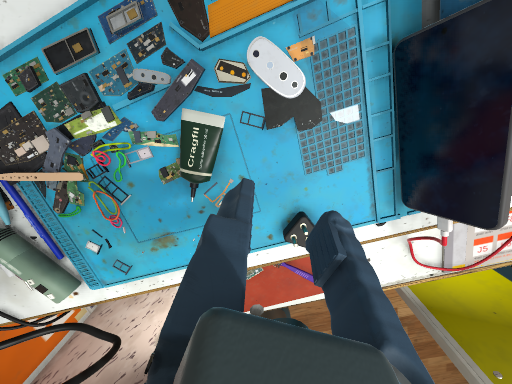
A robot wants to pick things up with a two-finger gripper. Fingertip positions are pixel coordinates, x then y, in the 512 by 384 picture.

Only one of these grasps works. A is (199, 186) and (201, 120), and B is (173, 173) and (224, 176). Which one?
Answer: B

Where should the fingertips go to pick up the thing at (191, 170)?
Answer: [[166, 151], [233, 158]]

